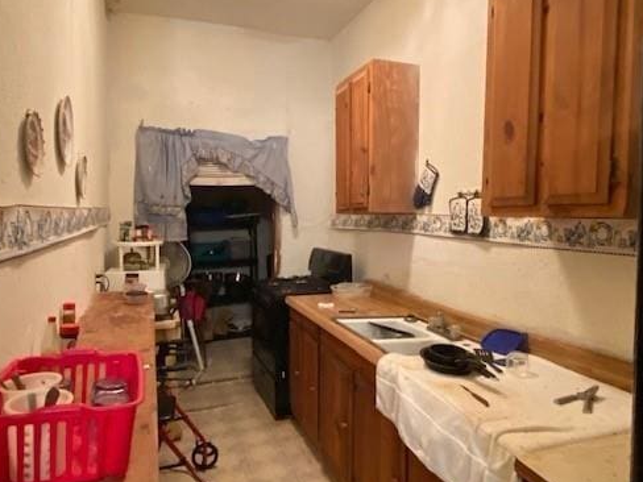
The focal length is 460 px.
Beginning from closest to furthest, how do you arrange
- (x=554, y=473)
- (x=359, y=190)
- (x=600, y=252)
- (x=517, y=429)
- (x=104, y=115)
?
1. (x=554, y=473)
2. (x=517, y=429)
3. (x=600, y=252)
4. (x=359, y=190)
5. (x=104, y=115)

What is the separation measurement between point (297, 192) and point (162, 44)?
167 cm

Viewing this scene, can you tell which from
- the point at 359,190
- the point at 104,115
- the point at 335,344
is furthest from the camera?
the point at 104,115

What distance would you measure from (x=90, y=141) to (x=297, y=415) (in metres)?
2.18

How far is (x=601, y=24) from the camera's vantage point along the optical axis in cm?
126

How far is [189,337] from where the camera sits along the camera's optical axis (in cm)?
436

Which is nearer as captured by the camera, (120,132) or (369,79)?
(369,79)

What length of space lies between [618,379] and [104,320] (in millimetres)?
2074

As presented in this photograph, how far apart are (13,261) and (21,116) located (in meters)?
0.39

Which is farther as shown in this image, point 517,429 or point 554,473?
point 517,429

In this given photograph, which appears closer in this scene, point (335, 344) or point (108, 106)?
point (335, 344)

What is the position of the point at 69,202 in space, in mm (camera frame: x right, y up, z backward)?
(-1069, 164, -1981)

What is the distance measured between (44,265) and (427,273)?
1.94 m

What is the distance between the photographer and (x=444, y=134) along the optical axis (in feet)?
8.40

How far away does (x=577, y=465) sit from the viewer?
1.03 meters

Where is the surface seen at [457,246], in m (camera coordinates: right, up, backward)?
(0.73, -0.03, -2.40)

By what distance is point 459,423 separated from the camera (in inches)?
51.1

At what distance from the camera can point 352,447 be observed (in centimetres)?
221

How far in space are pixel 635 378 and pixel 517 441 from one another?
0.56m

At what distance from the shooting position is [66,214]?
190 centimetres

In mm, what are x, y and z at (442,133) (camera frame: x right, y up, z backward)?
(692, 613, -2586)

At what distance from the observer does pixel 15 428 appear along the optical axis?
79 centimetres

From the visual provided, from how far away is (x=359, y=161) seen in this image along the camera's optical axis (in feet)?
9.60
